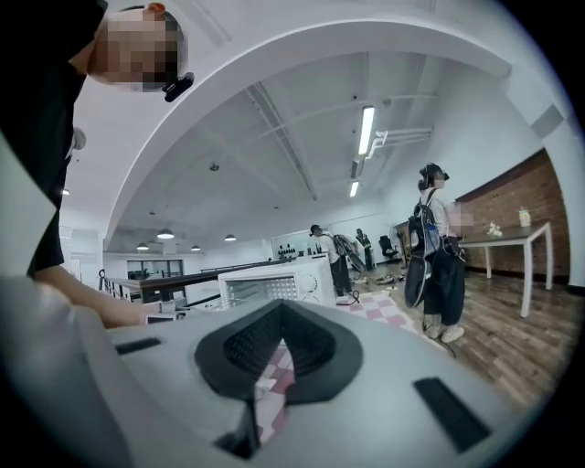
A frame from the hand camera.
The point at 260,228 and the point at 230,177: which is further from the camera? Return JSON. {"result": "point at 260,228"}
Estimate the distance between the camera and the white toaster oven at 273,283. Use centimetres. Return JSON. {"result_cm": 71}
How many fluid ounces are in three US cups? 24 fluid ounces
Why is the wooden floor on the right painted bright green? The wooden floor isn't green; it is brown.
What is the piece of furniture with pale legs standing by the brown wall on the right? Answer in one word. Table
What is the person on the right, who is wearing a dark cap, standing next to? A table
